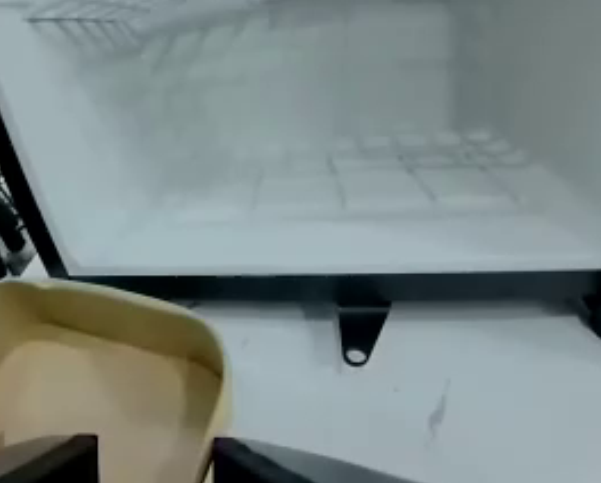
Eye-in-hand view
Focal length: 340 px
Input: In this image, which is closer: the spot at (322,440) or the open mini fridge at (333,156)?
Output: spot at (322,440)
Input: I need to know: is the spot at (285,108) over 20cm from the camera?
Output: Yep.
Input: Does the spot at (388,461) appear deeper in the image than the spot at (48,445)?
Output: Yep.
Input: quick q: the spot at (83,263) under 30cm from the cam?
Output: Yep.
